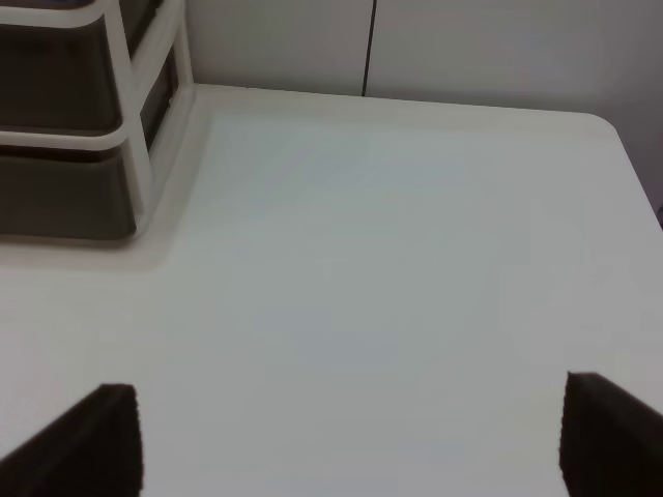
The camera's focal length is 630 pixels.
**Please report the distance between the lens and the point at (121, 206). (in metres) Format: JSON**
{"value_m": 0.475}

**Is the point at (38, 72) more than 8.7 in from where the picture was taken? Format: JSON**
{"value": true}

